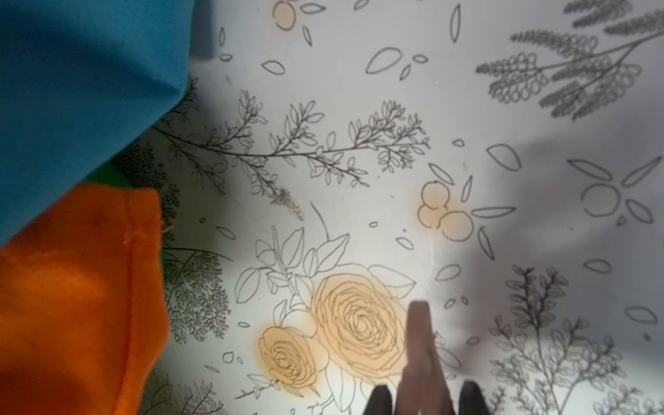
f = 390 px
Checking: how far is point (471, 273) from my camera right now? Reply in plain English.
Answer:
About 4.1 inches from the camera.
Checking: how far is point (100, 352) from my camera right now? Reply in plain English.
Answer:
About 4.1 inches from the camera.
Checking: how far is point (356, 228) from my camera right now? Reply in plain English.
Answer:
About 4.8 inches from the camera.
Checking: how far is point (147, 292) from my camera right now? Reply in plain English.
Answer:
About 4.4 inches from the camera.
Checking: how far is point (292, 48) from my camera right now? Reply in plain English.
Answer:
About 4.4 inches from the camera.
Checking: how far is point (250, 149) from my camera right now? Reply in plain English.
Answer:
About 5.3 inches from the camera.
